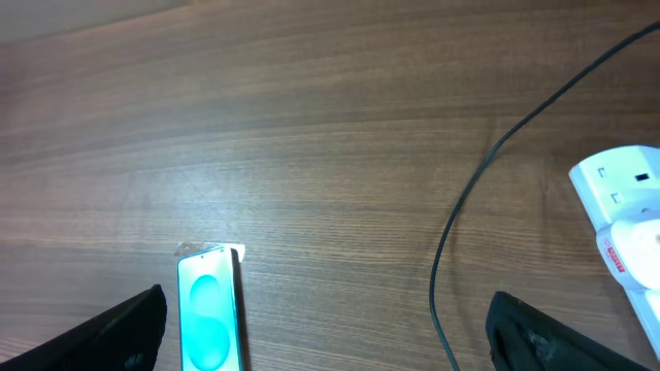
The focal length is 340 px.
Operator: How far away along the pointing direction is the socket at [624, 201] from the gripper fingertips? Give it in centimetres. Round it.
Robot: 15 cm more.
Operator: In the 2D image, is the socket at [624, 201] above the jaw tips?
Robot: Yes.
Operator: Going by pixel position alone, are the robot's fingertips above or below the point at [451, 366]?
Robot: The robot's fingertips appear above the point at [451, 366] in the photo.
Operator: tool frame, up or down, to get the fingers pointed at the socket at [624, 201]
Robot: Move down.
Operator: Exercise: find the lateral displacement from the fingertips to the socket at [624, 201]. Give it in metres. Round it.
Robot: That's 0.23 m to the right.
